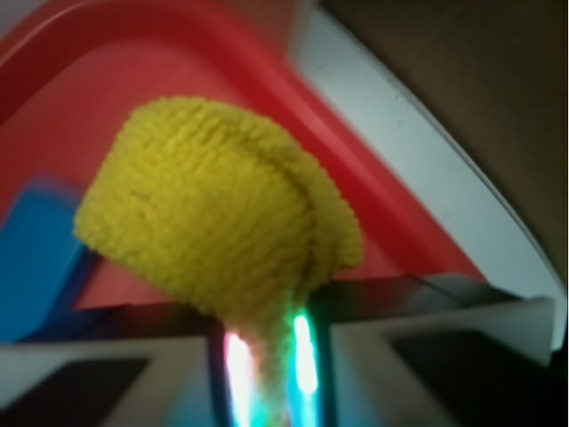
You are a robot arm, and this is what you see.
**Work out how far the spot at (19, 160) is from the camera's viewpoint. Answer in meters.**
0.117 m.

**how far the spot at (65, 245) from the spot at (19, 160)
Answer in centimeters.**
I get 4.7 cm.

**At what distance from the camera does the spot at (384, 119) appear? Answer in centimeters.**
14.1 cm or so.

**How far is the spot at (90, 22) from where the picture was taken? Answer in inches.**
Roughly 4.6 in.

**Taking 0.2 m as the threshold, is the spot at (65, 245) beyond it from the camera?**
no

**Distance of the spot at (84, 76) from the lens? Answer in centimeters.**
12.4 cm, roughly.

